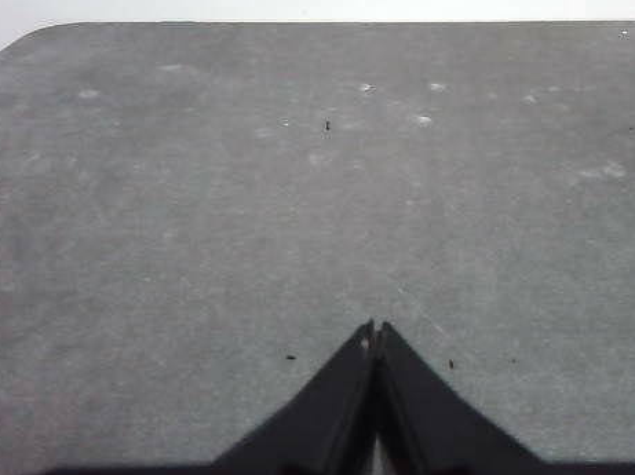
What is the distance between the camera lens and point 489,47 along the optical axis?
2.045ft

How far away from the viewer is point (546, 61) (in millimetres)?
587

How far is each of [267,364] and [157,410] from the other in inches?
1.92

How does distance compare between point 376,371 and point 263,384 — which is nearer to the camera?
point 376,371

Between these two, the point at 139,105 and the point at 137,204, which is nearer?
the point at 137,204

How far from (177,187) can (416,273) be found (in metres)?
0.18

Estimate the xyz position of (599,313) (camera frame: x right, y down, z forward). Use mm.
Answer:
(138, 37, 297)

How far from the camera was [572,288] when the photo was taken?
0.31 metres

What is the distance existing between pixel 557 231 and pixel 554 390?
4.79 inches

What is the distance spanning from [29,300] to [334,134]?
0.782 ft

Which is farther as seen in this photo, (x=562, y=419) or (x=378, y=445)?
(x=562, y=419)

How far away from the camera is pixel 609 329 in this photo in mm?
287

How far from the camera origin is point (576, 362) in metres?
0.27

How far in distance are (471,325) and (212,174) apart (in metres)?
0.21

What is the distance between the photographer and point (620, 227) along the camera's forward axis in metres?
0.35

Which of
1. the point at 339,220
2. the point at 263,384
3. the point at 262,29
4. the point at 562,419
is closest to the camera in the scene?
the point at 562,419

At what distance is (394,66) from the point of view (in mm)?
592

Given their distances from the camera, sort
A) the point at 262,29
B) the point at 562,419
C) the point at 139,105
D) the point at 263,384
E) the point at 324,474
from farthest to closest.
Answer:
the point at 262,29, the point at 139,105, the point at 263,384, the point at 562,419, the point at 324,474

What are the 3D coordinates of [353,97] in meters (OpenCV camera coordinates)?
(0.031, -0.121, 0.535)

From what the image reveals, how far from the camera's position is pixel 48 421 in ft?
0.88

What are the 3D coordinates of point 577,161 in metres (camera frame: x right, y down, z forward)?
(0.181, -0.053, 0.422)

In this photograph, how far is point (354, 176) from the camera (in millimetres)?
420

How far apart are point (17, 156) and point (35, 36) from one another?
1.001 feet
